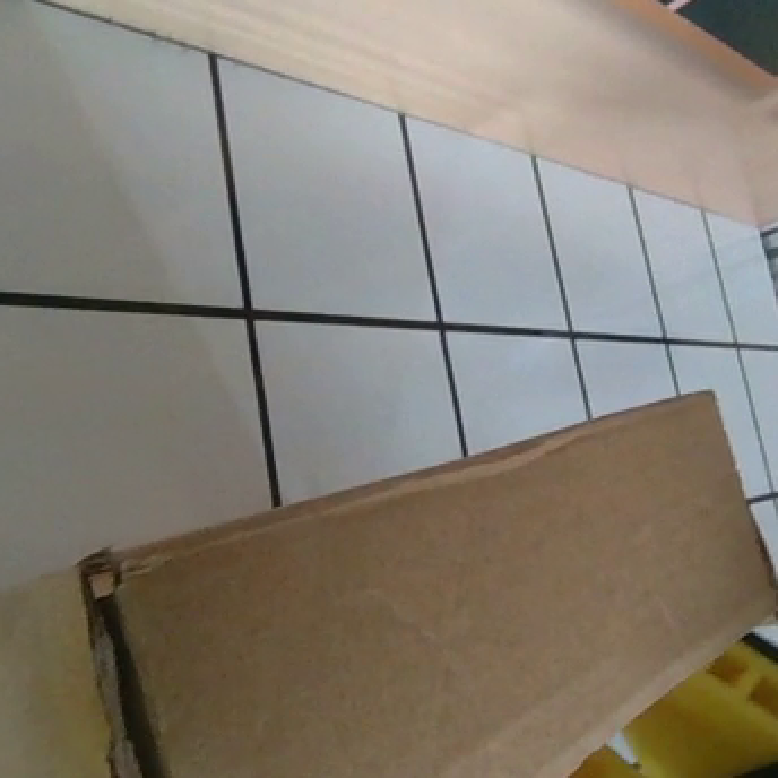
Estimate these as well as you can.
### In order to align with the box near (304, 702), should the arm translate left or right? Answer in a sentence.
To bring the tool in line with the box, nudge it left.

